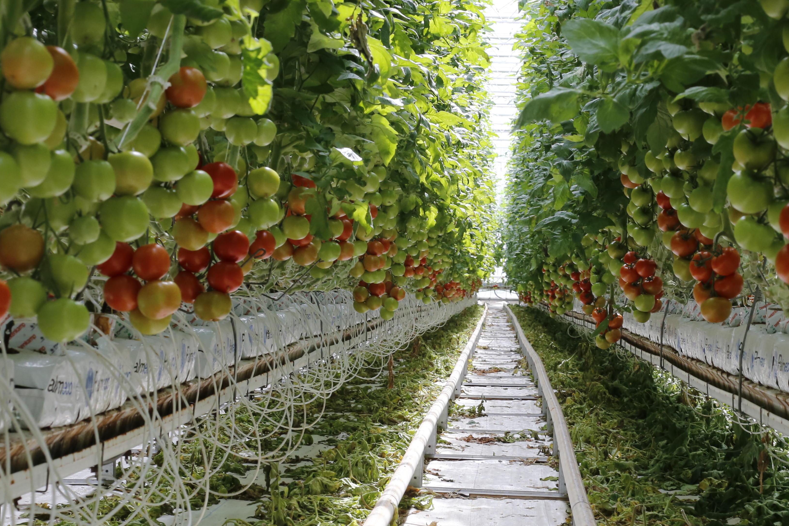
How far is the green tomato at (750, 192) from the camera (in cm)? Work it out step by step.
Edge pixels: (726, 192), (773, 192)
Real size ≈ 8.7 cm
Size in the image = 773 - 726 = 47 px
Focal length ≈ 840 px
Distance = focal length × real size / size in the image = 840 × 8.7 / 47 = 155.5 cm
